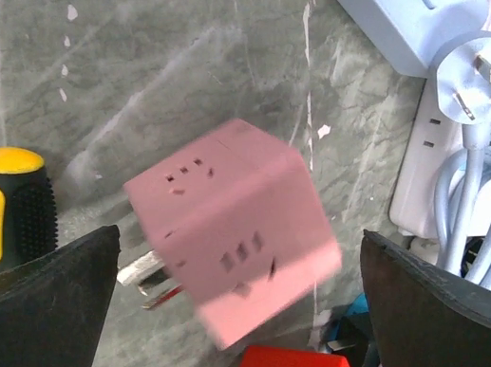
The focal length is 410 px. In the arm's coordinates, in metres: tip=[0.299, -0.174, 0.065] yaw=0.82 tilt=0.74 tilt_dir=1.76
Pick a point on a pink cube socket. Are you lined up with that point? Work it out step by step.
Pink cube socket: pixel (225, 200)
Spot straight below the gripper: (239, 236)
Error right in the image ~ -0.009 m
Error up in the image ~ 0.019 m
Image right, in the arm's axes = (cos(yaw), sin(yaw)) = (cos(0.82), sin(0.82)) = (0.682, 0.731)
Image up, in the arm's axes = (-sin(yaw), cos(yaw)) = (-0.731, 0.682)
Move = error right * image right + error up * image up = -0.009 * (0.682, 0.731) + 0.019 * (-0.731, 0.682) = (-0.020, 0.006) m
Goal = tip + move = (0.299, -0.174) + (-0.020, 0.006) = (0.279, -0.168) m
Distance to move = sqrt((-0.020)**2 + 0.006**2) = 0.021 m
Lined up (within 0.02 m)? 0.021 >= 0.02, so no
